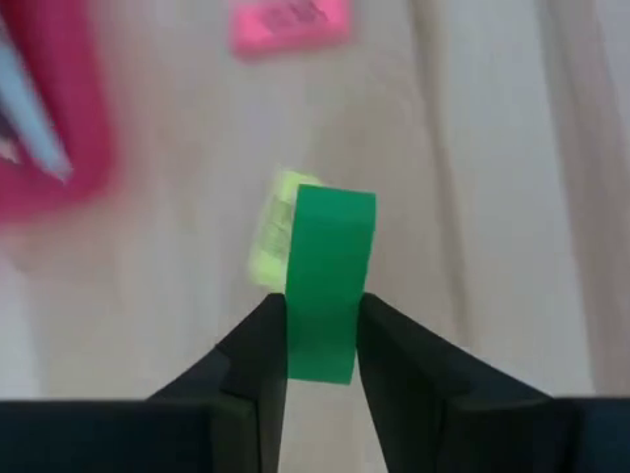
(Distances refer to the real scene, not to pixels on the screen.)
spatial distance the point at <278, 157> to the point at <481, 24>: 9.6 centimeters
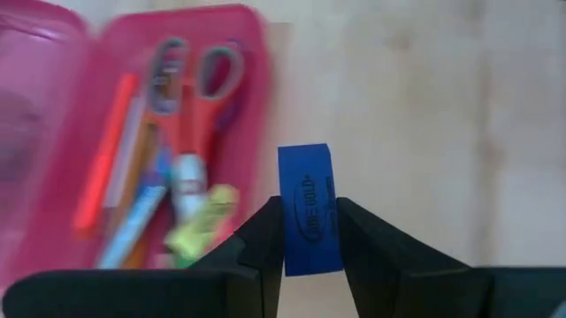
spatial distance the point at <34, 42> to the point at <43, 51>: 0.9 centimeters
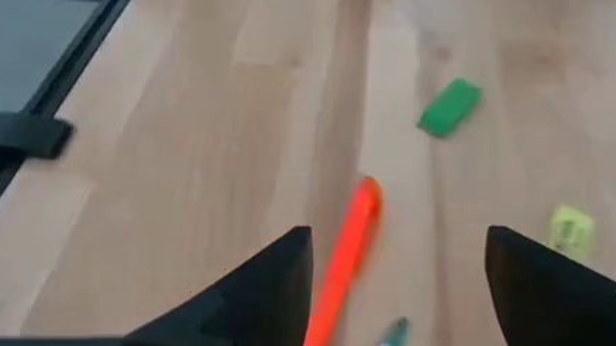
spatial distance the point at <105, 203> to the point at <435, 53>: 23.2 centimeters
